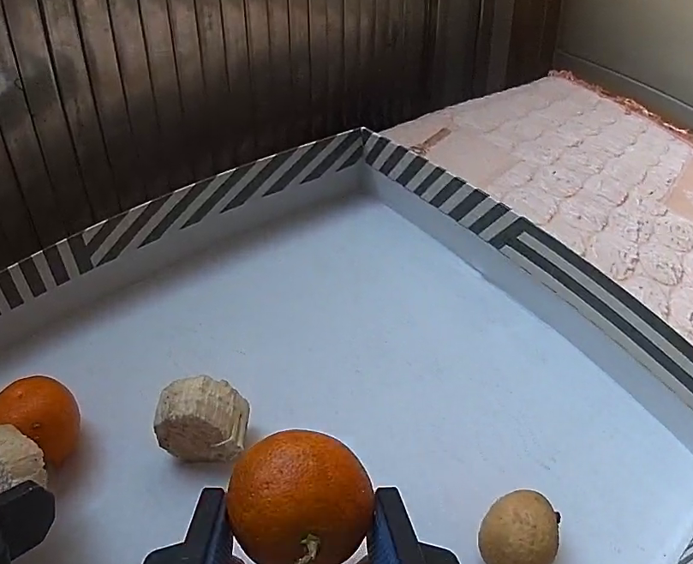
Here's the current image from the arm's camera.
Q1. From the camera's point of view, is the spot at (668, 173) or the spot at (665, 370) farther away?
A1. The spot at (668, 173).

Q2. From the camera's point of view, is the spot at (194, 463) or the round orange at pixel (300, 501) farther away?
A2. The spot at (194, 463).

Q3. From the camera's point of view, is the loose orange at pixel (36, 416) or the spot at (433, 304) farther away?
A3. The spot at (433, 304).

